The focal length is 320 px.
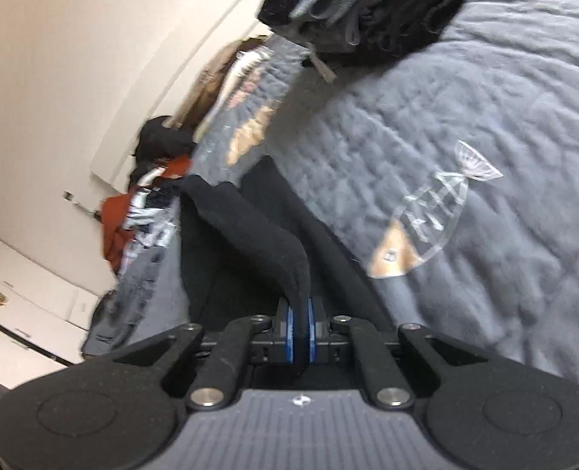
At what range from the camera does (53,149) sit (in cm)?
164.2

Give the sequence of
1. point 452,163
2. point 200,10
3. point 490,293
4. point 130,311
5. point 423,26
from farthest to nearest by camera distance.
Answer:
point 200,10, point 130,311, point 423,26, point 452,163, point 490,293

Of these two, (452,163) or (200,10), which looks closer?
(452,163)

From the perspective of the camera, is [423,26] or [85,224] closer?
[423,26]

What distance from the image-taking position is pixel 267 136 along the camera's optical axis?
2.159 ft

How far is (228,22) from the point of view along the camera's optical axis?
1.385 meters

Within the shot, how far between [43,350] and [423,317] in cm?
246.7

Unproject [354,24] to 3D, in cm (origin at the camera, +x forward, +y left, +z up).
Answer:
(36.5, -8.8, 29.4)

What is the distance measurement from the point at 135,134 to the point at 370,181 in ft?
5.704

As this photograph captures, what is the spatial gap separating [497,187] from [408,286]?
9.8 centimetres

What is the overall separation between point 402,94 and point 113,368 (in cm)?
36.9

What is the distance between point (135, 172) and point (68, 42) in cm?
102.5

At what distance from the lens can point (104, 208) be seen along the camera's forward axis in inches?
45.35

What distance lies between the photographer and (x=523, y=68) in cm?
19.5

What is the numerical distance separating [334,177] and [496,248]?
22.8 cm

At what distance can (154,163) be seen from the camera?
4.527ft

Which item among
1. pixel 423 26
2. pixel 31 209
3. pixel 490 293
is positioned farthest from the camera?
pixel 31 209

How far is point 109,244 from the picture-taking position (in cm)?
112.2

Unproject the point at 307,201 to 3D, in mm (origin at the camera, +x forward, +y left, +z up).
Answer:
(392, -23, 42)

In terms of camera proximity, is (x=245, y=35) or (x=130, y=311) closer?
(x=130, y=311)

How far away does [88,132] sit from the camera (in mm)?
1634

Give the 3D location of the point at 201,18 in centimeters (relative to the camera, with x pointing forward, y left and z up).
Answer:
(136.1, 48.4, 115.6)

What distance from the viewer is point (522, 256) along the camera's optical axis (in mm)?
151
